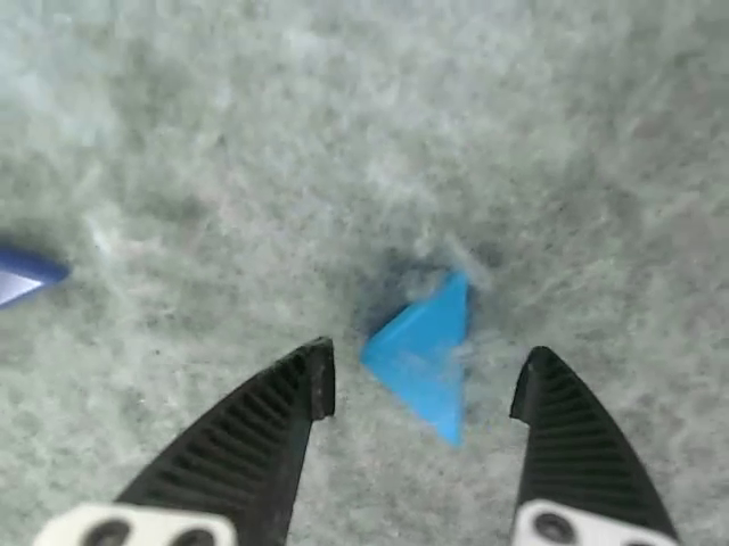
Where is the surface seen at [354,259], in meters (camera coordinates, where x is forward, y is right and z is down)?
(0.120, -0.005, -0.003)

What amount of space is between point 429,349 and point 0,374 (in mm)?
109

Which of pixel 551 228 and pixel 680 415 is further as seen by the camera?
pixel 680 415

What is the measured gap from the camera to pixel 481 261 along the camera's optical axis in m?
0.120

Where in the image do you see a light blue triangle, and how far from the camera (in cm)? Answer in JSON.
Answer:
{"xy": [426, 360], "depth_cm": 12.4}

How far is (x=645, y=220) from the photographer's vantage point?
11.7cm

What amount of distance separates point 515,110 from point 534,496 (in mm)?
74

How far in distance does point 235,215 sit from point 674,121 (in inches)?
3.82

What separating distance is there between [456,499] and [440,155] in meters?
0.098

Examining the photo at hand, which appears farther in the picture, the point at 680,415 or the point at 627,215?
the point at 680,415

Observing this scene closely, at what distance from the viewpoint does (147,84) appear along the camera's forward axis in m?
0.105

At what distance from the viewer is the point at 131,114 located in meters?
0.107

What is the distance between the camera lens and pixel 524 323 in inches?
4.98

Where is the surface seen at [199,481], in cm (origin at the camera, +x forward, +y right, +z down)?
(8.3, -2.9, 3.4)

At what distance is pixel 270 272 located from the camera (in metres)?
0.121

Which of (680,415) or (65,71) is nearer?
(65,71)

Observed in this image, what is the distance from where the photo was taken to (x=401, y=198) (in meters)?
0.114

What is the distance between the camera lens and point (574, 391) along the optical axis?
107mm
